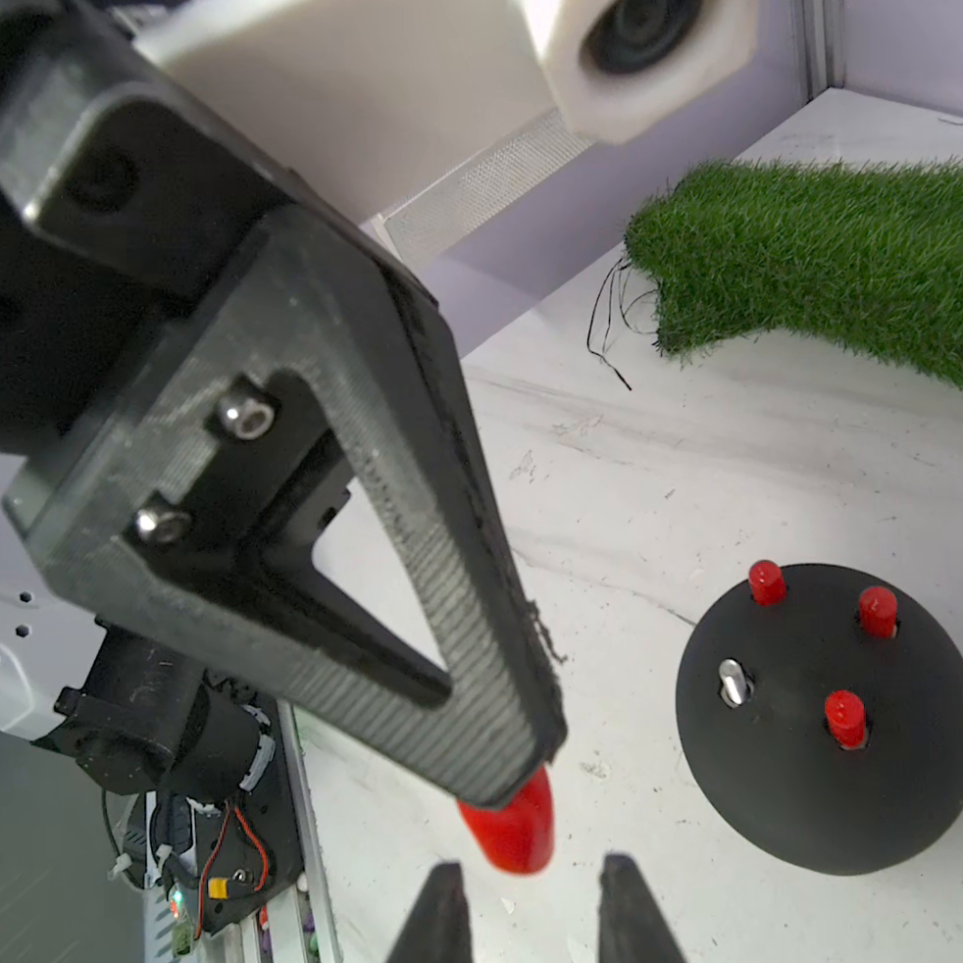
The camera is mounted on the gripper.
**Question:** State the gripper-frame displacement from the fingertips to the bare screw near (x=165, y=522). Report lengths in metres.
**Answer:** Left 0.05 m, up 0.04 m, forward 0.02 m

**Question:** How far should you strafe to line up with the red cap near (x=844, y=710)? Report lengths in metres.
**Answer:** Right 0.11 m

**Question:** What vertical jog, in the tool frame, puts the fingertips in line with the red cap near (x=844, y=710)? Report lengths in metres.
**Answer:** Down 0.06 m

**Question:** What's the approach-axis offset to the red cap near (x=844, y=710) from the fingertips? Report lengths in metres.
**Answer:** About 0.11 m

